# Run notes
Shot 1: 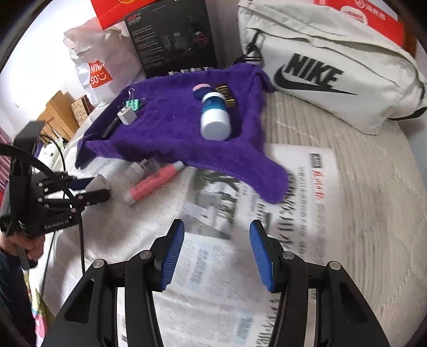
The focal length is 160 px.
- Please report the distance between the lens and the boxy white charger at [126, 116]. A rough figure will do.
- 265 millimetres.
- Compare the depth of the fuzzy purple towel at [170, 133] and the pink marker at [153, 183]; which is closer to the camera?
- The pink marker.
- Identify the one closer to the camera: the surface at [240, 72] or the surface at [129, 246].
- The surface at [129, 246].
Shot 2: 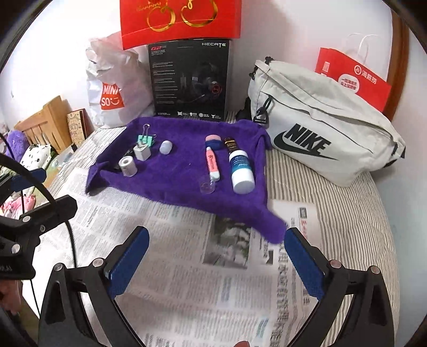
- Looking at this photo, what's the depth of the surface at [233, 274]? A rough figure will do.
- 190 millimetres.
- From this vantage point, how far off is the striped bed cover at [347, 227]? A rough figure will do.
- 231 millimetres.
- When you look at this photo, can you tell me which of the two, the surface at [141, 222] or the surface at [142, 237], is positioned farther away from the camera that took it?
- The surface at [141, 222].
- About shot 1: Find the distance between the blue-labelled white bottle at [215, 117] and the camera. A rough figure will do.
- 185 millimetres.
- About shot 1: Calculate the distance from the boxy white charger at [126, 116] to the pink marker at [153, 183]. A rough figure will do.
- 179 millimetres.
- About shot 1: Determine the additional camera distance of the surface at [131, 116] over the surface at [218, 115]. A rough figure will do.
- 88 millimetres.
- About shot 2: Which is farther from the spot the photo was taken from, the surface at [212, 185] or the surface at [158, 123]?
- The surface at [158, 123].
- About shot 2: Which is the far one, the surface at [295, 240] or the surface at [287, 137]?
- The surface at [287, 137].
